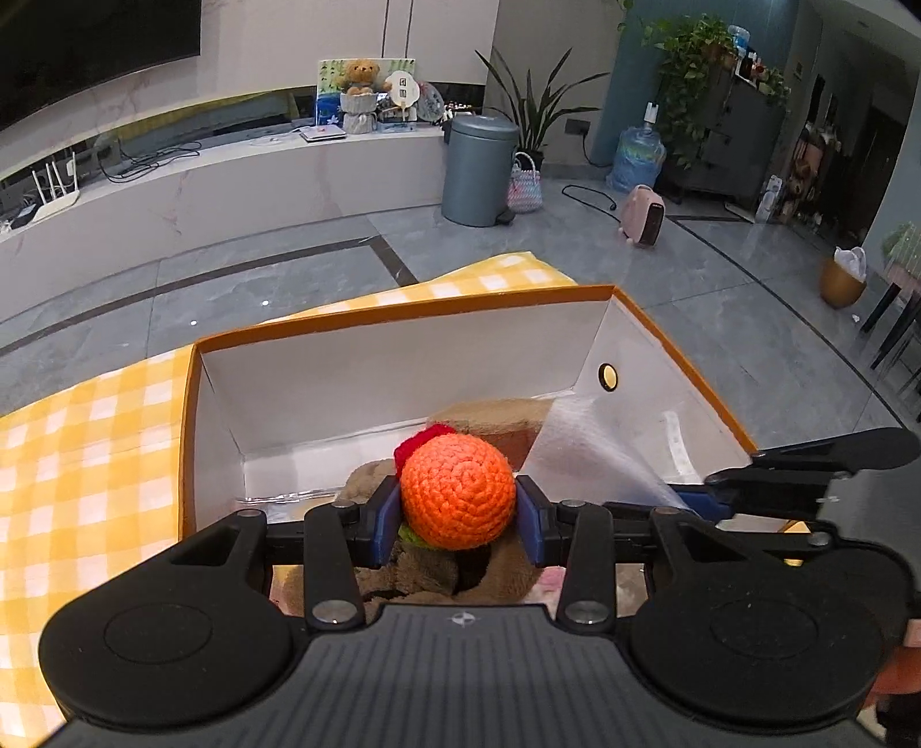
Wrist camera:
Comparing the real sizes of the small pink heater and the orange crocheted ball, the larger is the small pink heater.
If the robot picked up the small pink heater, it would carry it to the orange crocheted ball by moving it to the left in the frame.
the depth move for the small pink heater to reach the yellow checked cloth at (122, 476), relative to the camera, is closer
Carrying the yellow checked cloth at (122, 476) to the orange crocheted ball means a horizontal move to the right in the frame.
